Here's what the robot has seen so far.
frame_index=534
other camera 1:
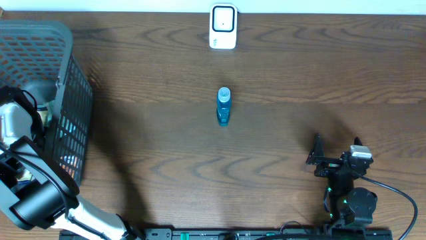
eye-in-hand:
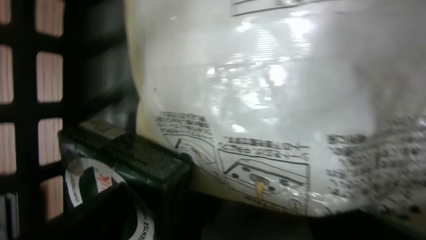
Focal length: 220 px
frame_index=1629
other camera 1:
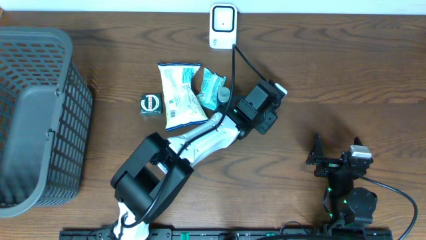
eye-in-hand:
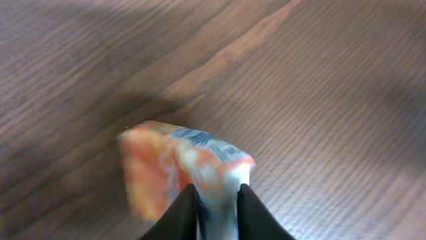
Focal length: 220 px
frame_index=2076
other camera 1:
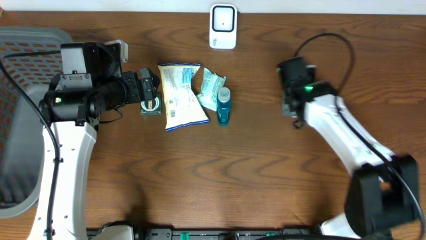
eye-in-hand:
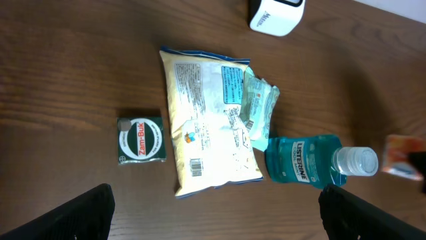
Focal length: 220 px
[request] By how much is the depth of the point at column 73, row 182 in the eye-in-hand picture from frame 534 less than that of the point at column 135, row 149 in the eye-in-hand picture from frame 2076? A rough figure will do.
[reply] 0.17 metres
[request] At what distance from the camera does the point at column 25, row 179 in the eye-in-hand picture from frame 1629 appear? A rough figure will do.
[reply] ~0.15 metres
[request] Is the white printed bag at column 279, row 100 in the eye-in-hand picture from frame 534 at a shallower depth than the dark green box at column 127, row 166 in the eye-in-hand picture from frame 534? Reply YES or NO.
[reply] YES
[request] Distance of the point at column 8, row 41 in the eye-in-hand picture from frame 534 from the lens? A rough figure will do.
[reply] ~0.09 metres
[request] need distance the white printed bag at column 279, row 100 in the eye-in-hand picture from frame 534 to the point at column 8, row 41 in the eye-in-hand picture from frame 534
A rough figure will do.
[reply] ~0.11 metres
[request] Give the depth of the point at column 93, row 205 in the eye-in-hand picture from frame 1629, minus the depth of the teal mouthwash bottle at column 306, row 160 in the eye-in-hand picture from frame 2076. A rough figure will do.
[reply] -0.14 metres
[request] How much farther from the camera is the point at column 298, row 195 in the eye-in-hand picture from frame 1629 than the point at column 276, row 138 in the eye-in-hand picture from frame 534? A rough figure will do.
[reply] 0.10 metres
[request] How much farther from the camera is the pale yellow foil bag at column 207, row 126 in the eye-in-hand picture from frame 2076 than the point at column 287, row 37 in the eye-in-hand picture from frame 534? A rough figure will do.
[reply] 0.25 metres
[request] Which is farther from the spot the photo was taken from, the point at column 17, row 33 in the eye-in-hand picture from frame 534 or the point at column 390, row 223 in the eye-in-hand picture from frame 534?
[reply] The point at column 17, row 33 in the eye-in-hand picture from frame 534
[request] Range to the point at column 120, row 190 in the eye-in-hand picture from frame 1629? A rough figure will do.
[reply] ~0.15 metres
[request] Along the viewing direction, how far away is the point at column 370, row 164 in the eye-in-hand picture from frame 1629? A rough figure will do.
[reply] ~0.16 metres
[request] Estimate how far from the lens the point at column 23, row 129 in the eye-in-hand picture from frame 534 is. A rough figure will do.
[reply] ~0.10 metres
